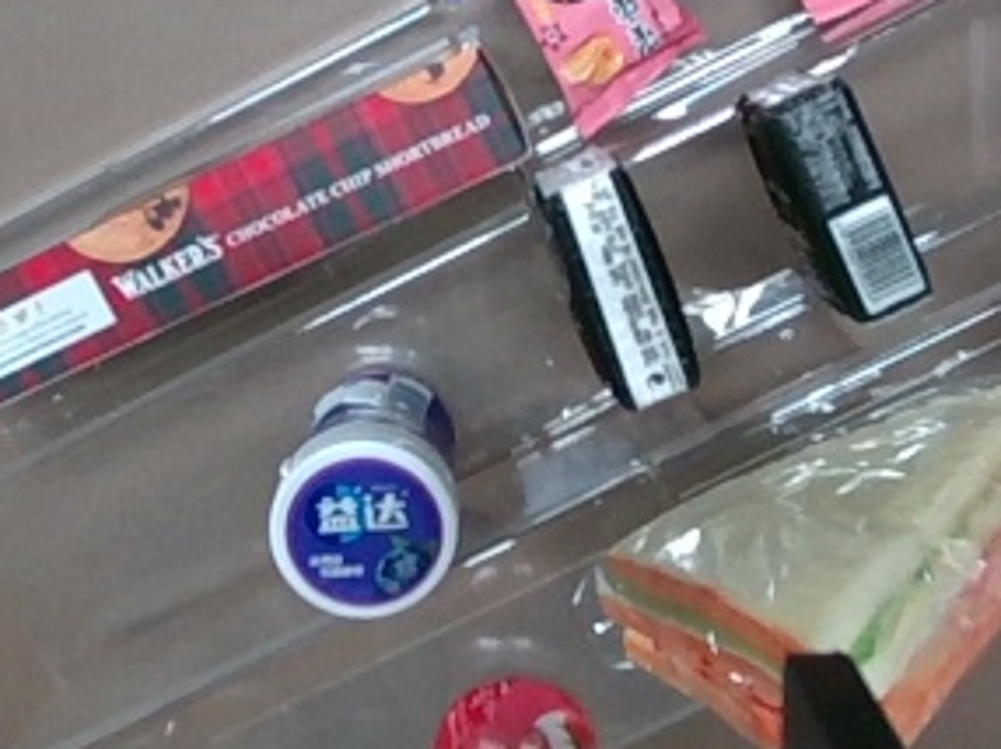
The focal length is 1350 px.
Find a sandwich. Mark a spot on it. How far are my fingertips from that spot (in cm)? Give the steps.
Where the fingertips would meet: at (399, 668), depth: about 15.5 cm
Sandwich: at (883, 544), depth: about 33.8 cm
Ahead = object depth - fingertip depth = 33.8 - 15.5 = 18.3 cm
Right of the fingertips: about 11.0 cm
Down from the fingertips: about 3.2 cm
Straight-line distance = sqrt(ahead^2 + right^2 + down^2) = sqrt(18.3^2 + 11.0^2 + 3.2^2) = 21.6 cm
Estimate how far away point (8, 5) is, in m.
0.538
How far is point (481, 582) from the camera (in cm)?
45.3
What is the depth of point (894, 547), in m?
0.338
